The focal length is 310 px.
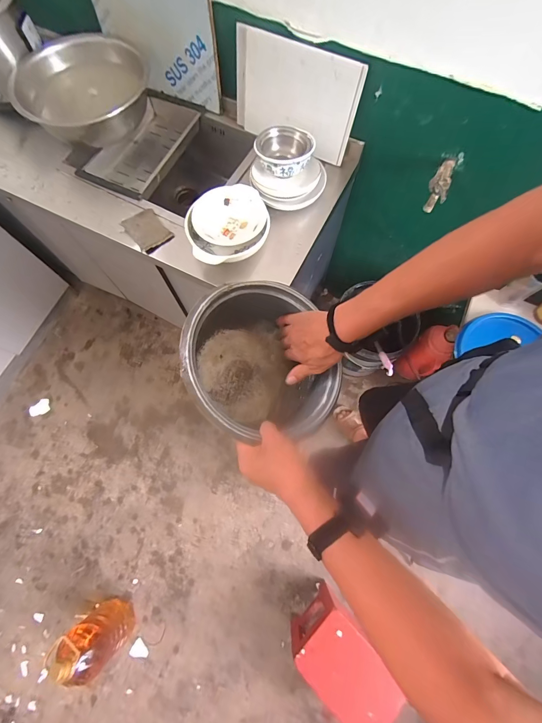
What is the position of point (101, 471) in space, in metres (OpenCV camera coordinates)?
(-0.746, 0.482, 1.378)

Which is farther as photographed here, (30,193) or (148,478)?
(148,478)

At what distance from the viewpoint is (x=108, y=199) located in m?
0.859

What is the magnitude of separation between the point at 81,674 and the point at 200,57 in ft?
5.887

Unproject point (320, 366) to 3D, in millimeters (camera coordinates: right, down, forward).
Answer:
(83, 8, 524)

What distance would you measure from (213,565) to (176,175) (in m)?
1.511

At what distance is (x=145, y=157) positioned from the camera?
95.8 cm

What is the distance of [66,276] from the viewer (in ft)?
4.921

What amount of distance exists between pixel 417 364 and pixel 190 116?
46.02 inches

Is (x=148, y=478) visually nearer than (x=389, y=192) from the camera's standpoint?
No

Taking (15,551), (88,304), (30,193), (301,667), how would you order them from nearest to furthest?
(30,193)
(301,667)
(15,551)
(88,304)

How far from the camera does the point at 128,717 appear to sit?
1152mm

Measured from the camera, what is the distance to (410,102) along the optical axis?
2.402 feet

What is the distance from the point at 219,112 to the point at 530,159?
83.3cm

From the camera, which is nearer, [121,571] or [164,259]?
[164,259]

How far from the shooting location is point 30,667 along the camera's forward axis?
3.910ft

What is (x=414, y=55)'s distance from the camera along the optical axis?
78.5 centimetres

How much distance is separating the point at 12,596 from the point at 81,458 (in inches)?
22.45

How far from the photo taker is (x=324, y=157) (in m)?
0.879

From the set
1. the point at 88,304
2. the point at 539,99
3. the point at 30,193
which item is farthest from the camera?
the point at 88,304

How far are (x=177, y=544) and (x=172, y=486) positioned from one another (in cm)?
22.3

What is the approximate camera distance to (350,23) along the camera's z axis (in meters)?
0.728

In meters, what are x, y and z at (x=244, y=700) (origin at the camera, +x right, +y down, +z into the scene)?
(-0.095, 1.230, 1.140)
